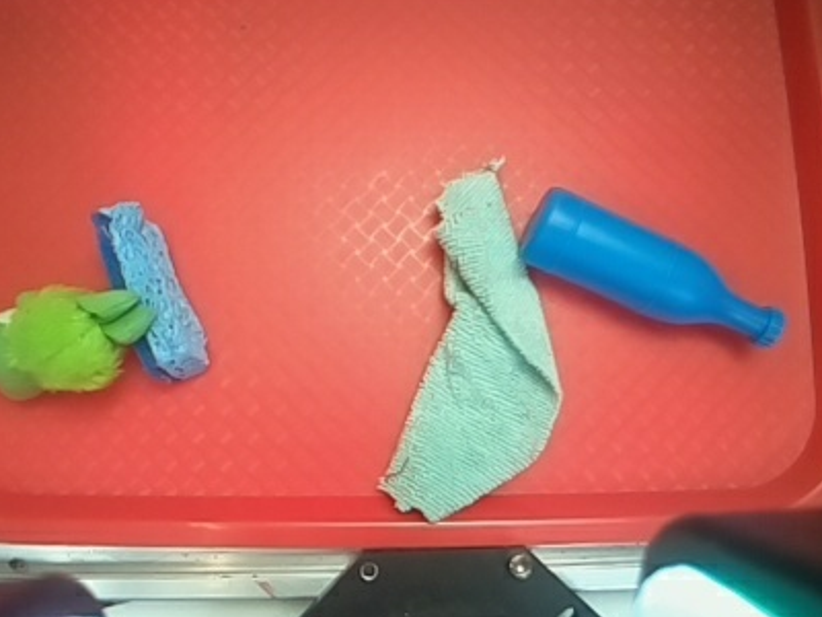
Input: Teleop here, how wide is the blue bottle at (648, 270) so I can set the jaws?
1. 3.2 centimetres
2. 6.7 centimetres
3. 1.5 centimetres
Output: 1
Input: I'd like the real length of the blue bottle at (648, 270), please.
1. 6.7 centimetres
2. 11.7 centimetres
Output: 2
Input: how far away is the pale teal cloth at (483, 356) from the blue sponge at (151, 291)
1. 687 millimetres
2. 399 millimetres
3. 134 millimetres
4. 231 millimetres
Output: 3
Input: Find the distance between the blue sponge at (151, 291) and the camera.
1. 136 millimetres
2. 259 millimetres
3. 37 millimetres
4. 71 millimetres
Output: 2
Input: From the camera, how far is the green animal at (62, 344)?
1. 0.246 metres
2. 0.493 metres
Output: 1
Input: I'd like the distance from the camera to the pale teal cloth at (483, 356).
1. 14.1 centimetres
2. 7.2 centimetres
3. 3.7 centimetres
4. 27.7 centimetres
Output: 4
